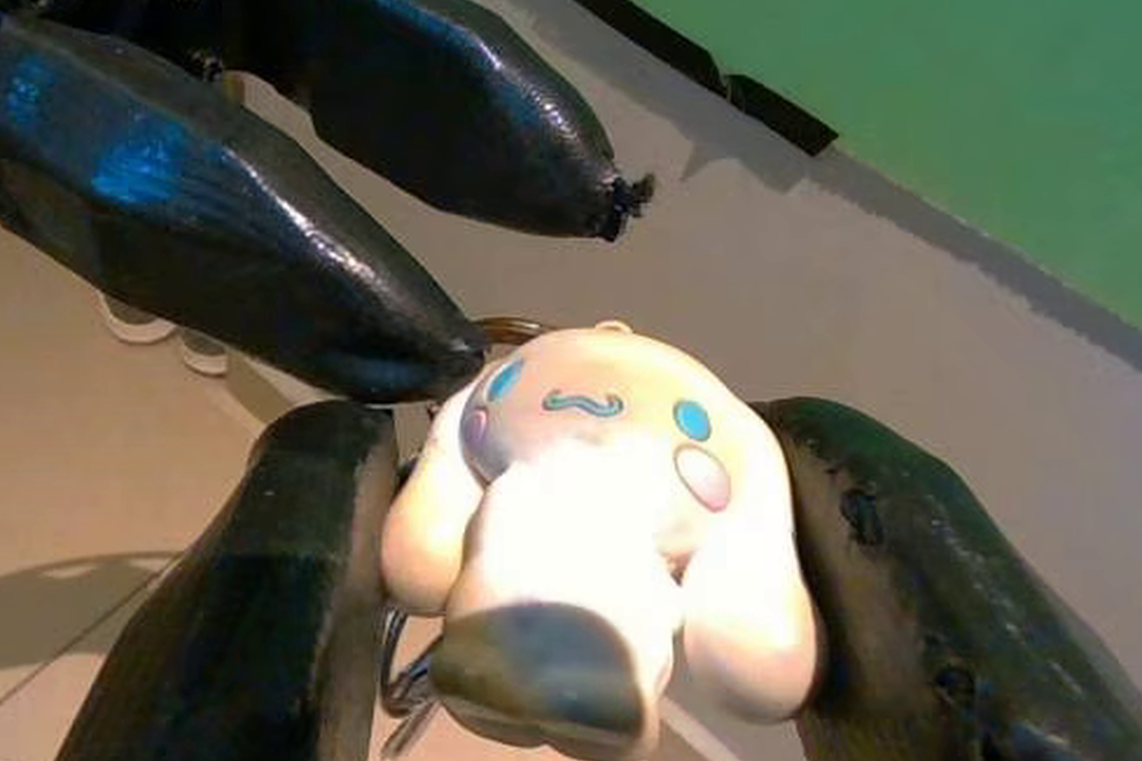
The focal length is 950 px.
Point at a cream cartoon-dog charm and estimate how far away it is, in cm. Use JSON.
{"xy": [592, 507], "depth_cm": 7.8}
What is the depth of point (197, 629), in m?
0.063
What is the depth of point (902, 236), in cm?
43.7
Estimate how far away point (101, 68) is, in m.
0.093
